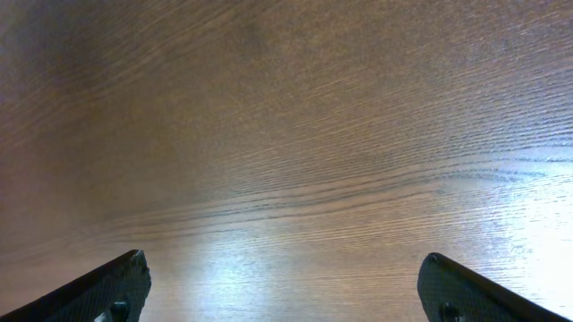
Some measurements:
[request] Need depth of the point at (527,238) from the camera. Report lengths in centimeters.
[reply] Estimated at 21.0 centimeters.
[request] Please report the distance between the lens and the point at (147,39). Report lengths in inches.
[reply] Close to 10.2 inches.
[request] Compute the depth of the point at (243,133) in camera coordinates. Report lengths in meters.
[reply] Estimated at 0.259 meters.
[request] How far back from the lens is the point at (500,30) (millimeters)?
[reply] Estimated at 174 millimeters.
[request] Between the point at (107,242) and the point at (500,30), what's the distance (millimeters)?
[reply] Estimated: 467 millimeters.
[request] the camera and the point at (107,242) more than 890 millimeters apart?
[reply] No.
